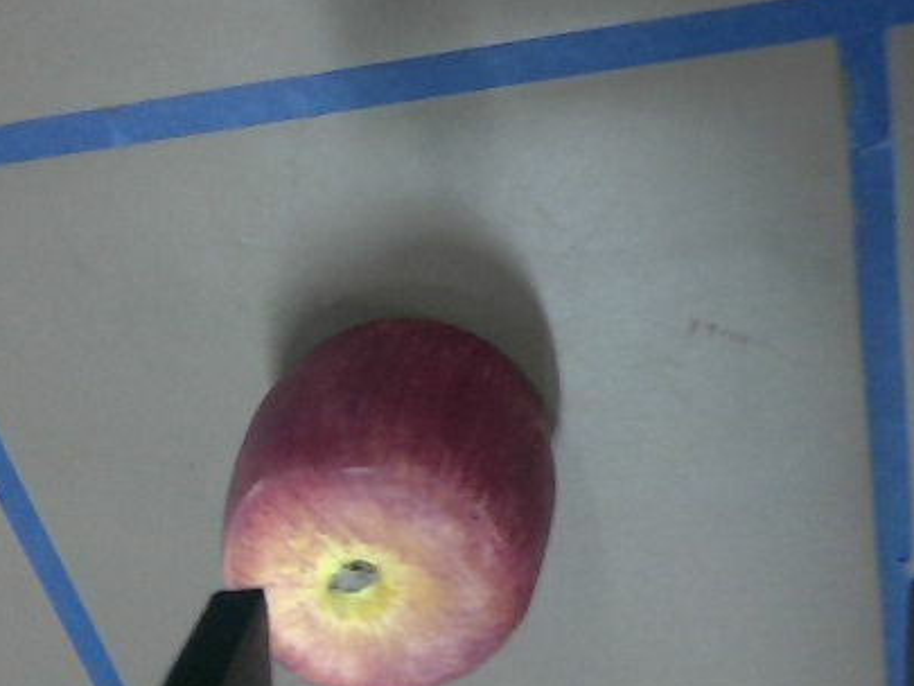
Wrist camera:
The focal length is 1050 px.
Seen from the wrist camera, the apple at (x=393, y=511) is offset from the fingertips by 3 cm to the left.
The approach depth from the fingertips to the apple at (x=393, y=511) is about 5 cm.
